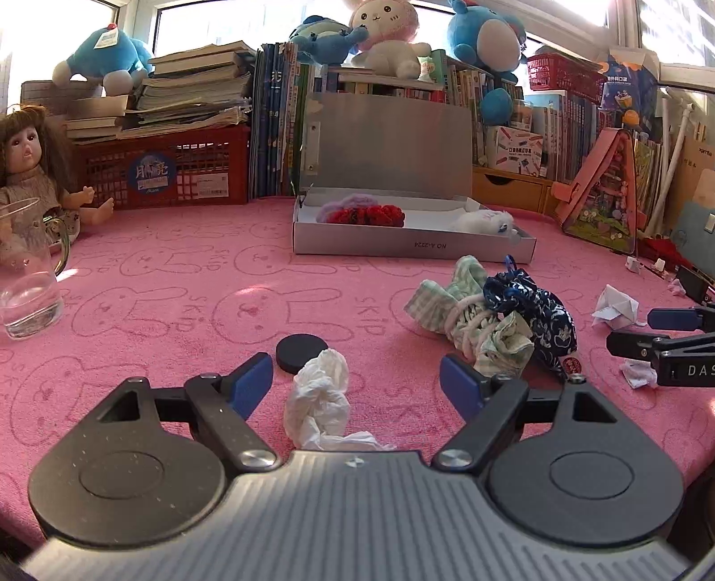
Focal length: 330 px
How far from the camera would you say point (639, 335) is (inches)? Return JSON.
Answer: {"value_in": 6.7}
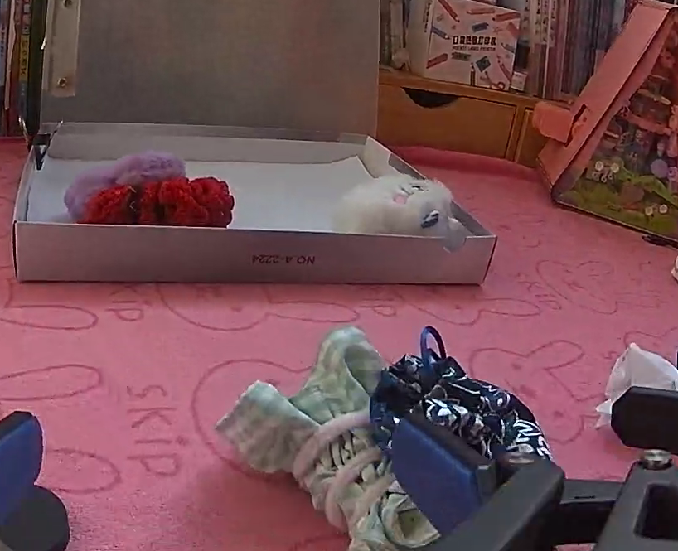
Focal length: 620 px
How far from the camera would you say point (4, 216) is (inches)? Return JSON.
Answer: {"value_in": 14.7}
